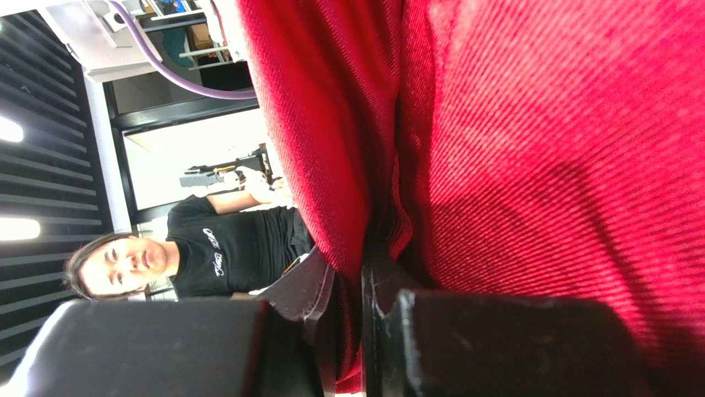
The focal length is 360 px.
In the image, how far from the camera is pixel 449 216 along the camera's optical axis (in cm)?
10.7

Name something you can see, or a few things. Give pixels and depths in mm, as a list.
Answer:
- napkin (530, 149): 77 mm

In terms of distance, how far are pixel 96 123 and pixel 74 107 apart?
0.193 metres

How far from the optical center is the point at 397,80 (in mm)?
109

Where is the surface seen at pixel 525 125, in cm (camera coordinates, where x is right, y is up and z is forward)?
(3.8, 1.5, 7.6)

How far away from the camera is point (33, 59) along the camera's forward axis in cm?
249.2

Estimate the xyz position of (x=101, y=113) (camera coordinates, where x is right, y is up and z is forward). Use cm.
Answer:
(-211.2, 71.5, 301.2)

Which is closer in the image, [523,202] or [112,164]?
[523,202]

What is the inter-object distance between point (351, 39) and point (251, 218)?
1045 mm

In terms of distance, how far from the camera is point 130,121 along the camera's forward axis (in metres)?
3.225

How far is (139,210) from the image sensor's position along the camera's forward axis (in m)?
3.309

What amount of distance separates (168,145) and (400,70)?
365.9cm

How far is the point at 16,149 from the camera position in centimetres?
235.7

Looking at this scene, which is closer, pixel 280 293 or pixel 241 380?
pixel 241 380

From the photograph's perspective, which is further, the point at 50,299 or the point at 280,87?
the point at 50,299

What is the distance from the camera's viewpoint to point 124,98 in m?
3.315

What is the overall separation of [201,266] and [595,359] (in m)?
1.063

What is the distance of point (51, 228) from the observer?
2.613 metres
